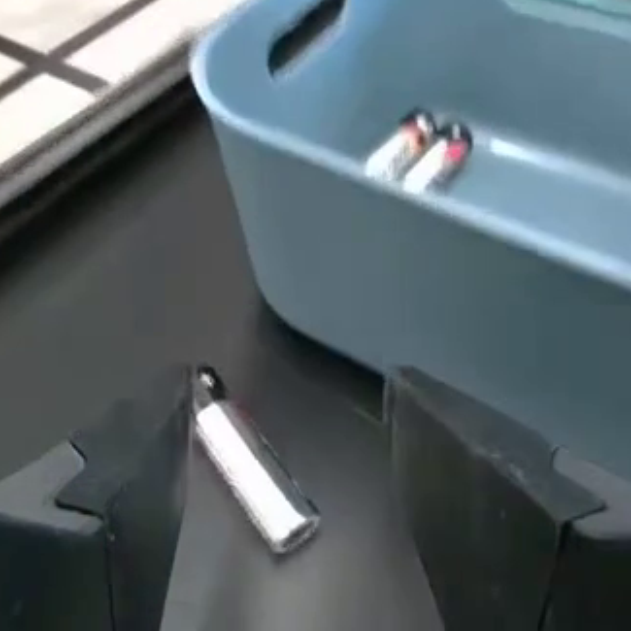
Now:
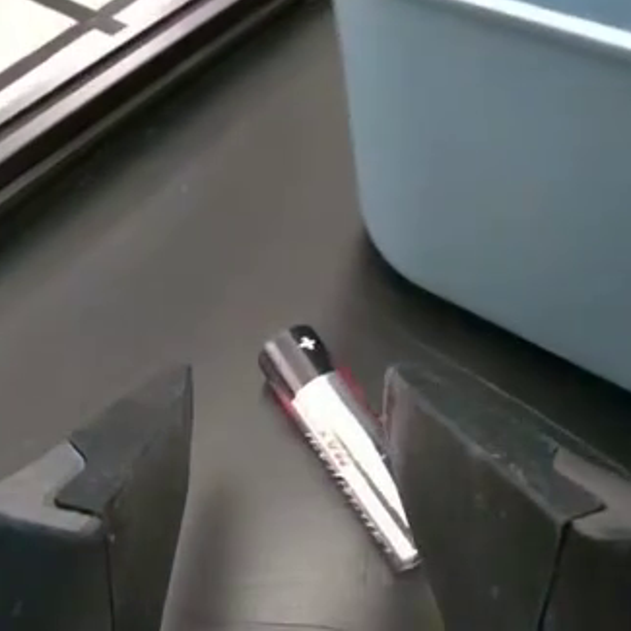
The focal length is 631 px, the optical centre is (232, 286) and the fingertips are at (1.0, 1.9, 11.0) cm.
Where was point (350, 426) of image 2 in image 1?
[239, 445]
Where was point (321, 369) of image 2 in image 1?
[216, 401]
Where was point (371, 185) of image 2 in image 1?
[264, 267]
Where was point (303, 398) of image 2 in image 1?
[202, 424]
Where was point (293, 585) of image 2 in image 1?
[192, 578]
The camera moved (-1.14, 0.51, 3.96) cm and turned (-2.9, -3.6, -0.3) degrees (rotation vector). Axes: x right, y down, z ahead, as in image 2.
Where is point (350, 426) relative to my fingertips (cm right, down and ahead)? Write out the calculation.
In image 1: (239, 445)
Lens distortion: small
With the camera's turn undone = (239, 445) rotated by (2.9, 3.6, 0.3) degrees = (278, 412)
Disparity in x = 278 - 350 = -72 px
Pixels from centre = 278 - 232 = 46 px
Depth = (focal length · move right - pixels from centre · move ahead) / disparity = (631 · (-1.14) - 46 · 3.96) / (-72) = (-719.34 - 182.16) / (-72) = -901.5 / (-72) = 12.5 cm
Right of the camera = (x - centre x) · depth / focal length = (350 - 232) · 12.5 / 631 = 2.3 cm
Down from the camera = (y - centre y) · depth / focal length = (426 - 286) · 12.5 / 631 = 2.8 cm
Offset = (right, down, depth) - fingertips = (2.3, 2.8, 12.5) - (1.0, 1.9, 11.0) = (1.3, 0.9, 1.5) cm
Between the fingers? maybe
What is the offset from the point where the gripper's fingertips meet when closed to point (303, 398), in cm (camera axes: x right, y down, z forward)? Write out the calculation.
In image 1: (202, 424)
Lens distortion: small
With the camera's turn undone = (202, 424) rotated by (2.9, 3.6, 0.3) degrees = (241, 391)
Disparity in x = 241 - 303 = -62 px
Pixels from centre = 241 - 232 = 9 px
Depth = (focal length · move right - pixels from centre · move ahead) / disparity = (631 · (-1.14) - 9 · 3.96) / (-62) = (-719.34 - 35.64) / (-62) = -754.98 / (-62) = 12.2 cm
Right of the camera = (x - centre x) · depth / focal length = (303 - 232) · 12.2 / 631 = 1.4 cm
Down from the camera = (y - centre y) · depth / focal length = (398 - 286) · 12.2 / 631 = 2.2 cm
Offset = (right, down, depth) - fingertips = (1.4, 2.2, 12.2) - (1.0, 1.9, 11.0) = (0.4, 0.3, 1.2) cm
Between the fingers? maybe
